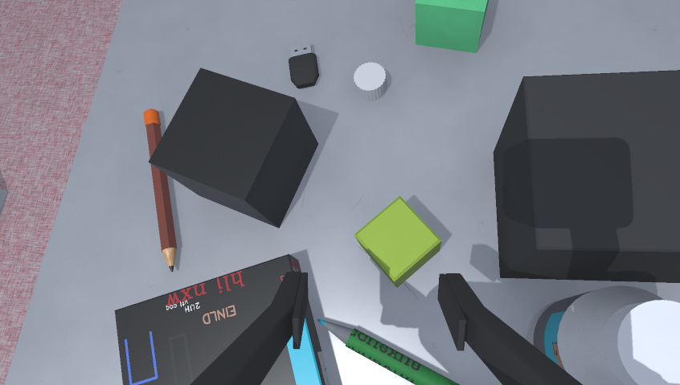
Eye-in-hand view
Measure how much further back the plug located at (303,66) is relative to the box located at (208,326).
5.7 centimetres
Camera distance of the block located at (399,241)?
22.7 centimetres
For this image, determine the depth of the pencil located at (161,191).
28.2 centimetres
